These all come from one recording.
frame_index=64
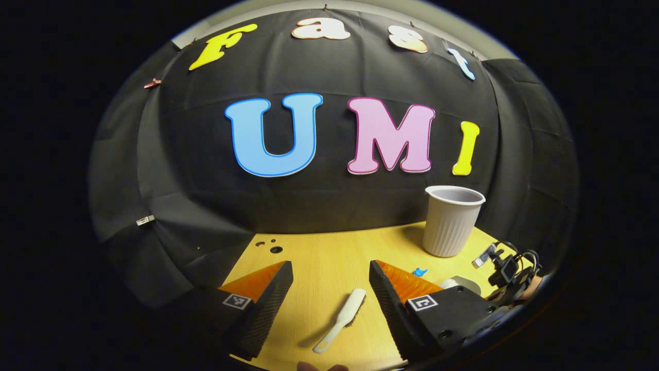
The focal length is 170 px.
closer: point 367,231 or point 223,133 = point 223,133
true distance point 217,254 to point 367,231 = 73.7 centimeters
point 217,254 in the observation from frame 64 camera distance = 59.3 centimeters
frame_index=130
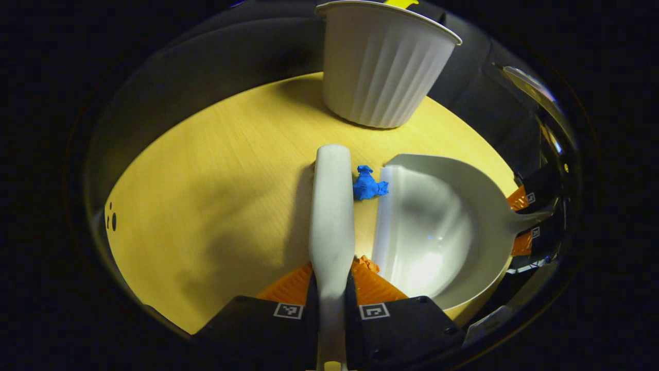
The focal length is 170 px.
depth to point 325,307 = 8.8 centimeters
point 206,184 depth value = 18.8 centimeters
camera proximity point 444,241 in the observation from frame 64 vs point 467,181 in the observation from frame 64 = point 444,241 in the observation from frame 64
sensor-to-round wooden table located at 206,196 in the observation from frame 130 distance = 18.0 centimeters
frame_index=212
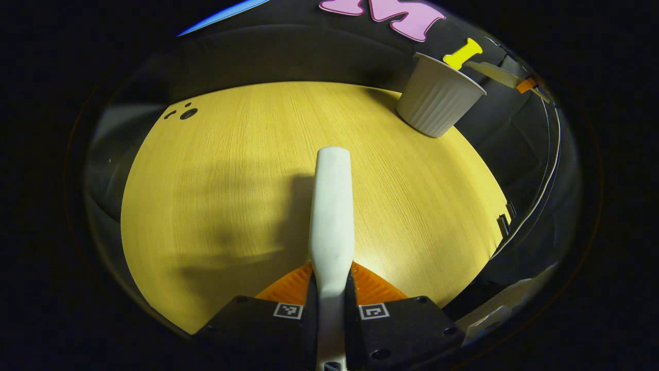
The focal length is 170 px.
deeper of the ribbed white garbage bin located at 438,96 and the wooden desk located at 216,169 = the ribbed white garbage bin
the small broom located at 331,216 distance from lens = 11.9 centimeters
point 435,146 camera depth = 34.7 centimeters
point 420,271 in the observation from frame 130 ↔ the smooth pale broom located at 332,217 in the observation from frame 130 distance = 15.6 centimeters
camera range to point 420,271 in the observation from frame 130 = 16.3 centimeters
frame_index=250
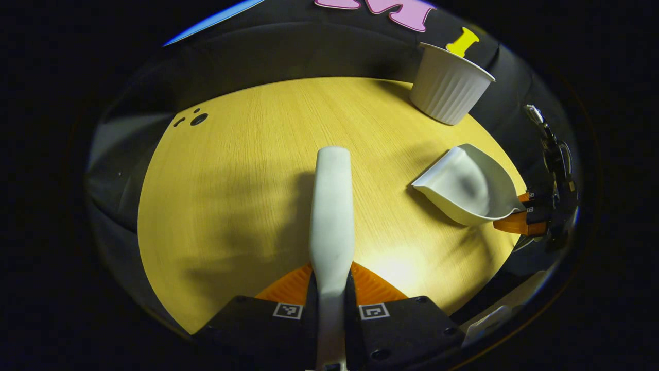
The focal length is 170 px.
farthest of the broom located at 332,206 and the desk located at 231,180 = the desk
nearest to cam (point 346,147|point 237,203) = point 237,203
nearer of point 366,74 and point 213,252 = point 213,252
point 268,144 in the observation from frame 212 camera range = 24.9 centimeters
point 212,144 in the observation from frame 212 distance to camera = 23.1 centimeters
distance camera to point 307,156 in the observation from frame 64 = 53.3 centimeters
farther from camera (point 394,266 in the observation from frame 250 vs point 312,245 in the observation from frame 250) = point 394,266 in the observation from frame 250
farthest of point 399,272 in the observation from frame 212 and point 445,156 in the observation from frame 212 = point 445,156 in the observation from frame 212
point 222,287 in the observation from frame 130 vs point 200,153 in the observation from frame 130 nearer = point 222,287 in the observation from frame 130
